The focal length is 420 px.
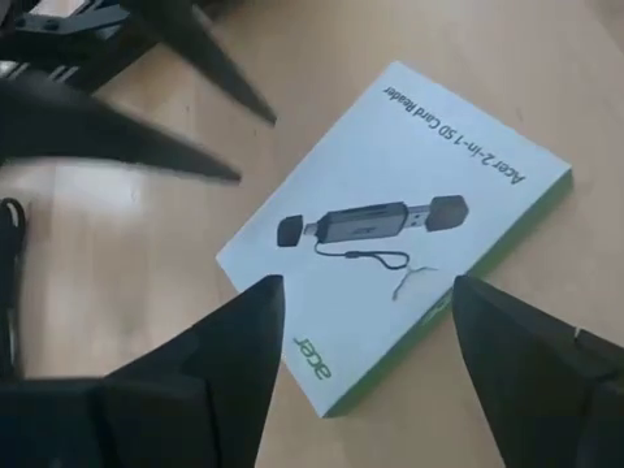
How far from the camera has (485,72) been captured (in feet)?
0.54

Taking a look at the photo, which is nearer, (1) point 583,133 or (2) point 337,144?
(1) point 583,133

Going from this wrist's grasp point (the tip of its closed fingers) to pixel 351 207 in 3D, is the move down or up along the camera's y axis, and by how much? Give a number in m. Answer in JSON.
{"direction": "up", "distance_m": 0.028}

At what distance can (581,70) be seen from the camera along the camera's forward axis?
5.72 inches

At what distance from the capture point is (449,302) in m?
0.14

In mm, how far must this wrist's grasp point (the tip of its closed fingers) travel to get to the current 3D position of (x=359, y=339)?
36

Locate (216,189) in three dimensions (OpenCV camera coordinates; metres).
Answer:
(-0.050, -0.023, 0.222)

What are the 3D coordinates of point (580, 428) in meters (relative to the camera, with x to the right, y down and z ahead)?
(0.040, 0.029, 0.061)

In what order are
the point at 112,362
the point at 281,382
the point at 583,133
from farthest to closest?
the point at 112,362, the point at 281,382, the point at 583,133

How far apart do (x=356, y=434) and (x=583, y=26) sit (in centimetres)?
16.9

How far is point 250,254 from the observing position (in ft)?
0.58

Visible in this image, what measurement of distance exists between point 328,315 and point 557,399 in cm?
9.0

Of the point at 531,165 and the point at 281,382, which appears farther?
the point at 281,382

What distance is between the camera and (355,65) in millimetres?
198

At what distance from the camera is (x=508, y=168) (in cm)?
13.3

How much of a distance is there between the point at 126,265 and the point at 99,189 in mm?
69

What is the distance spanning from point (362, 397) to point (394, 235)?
0.06 meters

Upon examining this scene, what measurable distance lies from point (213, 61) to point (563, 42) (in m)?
0.13

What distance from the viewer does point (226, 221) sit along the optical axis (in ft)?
0.69

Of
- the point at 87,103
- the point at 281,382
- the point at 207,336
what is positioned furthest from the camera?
the point at 281,382

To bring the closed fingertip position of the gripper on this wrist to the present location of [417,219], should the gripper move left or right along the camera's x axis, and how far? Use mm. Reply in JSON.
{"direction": "right", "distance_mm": 23}

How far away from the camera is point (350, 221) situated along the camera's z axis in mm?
157

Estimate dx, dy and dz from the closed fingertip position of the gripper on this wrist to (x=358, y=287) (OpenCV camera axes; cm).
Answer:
(0.2, 0.1, 3.8)

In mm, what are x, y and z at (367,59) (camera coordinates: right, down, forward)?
(26, -82, 196)

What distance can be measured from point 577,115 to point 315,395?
132mm

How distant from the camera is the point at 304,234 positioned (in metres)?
0.17
